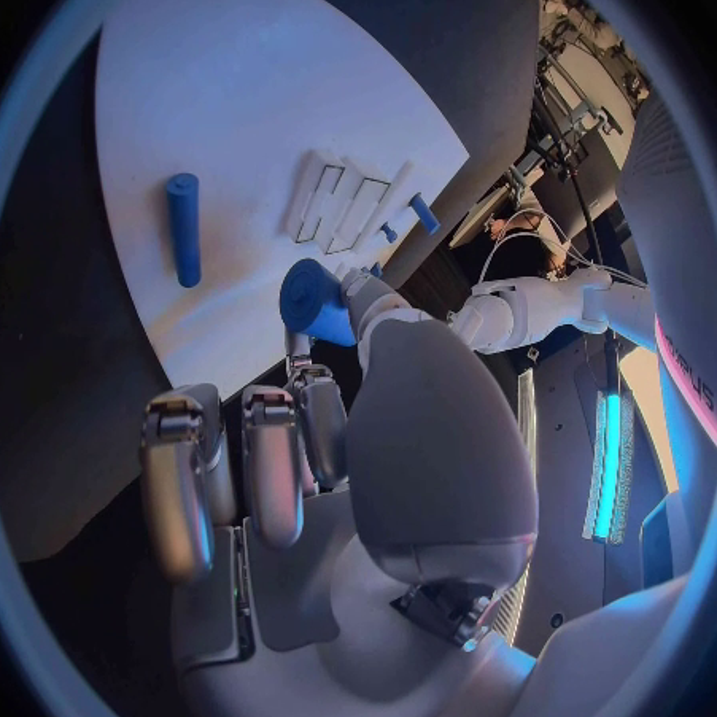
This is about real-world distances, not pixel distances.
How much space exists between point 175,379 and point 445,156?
36.3 cm

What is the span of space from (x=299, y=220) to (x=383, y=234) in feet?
0.533

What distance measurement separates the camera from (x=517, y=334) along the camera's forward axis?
33.0 cm

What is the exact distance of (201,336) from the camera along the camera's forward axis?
156 millimetres

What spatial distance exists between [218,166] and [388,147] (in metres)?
0.132

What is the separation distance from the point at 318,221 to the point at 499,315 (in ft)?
1.057

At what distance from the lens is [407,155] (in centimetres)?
16.6

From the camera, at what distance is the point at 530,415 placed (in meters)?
1.977

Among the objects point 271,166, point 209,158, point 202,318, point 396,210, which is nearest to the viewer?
point 209,158

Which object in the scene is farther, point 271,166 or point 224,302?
point 224,302

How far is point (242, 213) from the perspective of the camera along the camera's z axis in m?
0.106

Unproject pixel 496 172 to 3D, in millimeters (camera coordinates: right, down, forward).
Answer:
(368, -396, 420)

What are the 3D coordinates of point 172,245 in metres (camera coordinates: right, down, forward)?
(-0.097, -0.048, 0.081)

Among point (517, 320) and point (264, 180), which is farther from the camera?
point (517, 320)

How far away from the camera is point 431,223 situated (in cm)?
22.9

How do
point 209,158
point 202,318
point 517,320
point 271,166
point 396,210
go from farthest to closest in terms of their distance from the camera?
point 517,320 → point 396,210 → point 202,318 → point 271,166 → point 209,158

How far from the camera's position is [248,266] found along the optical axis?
0.145 m

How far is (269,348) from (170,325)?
0.621 feet

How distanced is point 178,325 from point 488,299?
0.421 m

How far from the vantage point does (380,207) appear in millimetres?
209

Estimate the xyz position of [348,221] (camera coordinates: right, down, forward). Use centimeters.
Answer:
(-0.8, -9.2, 16.6)

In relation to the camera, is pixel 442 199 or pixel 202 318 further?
pixel 442 199

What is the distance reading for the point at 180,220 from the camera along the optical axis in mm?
65
